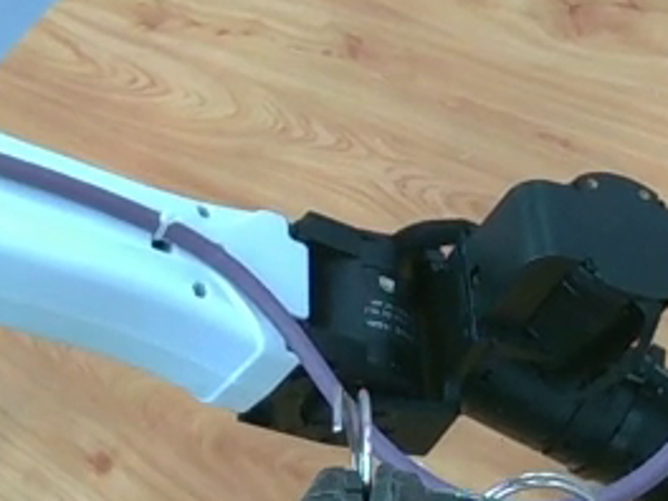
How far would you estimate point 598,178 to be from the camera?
1.283 ft

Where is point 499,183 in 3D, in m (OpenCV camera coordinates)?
(0.106, -0.041, 0.695)

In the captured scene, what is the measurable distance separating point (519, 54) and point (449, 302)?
392 mm

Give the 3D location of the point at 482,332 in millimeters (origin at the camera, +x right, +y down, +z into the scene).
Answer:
(54, 30, 393)

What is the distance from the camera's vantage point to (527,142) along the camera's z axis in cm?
70.8

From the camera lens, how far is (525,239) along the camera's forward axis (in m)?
0.376

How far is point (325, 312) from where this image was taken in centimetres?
39.7

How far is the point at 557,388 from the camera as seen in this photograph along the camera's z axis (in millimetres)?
409

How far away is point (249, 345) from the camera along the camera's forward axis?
0.380 meters

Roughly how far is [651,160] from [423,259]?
0.306 m

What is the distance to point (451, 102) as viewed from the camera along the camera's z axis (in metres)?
0.748

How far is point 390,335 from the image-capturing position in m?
0.403

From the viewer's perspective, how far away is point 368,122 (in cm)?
75.8

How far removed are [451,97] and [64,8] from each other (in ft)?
1.214

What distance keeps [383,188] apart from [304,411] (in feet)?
1.096

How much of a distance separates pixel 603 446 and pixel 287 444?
0.255 meters

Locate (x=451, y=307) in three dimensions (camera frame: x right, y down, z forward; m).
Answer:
(0.044, 0.022, 0.402)

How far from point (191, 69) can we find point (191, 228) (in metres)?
0.490
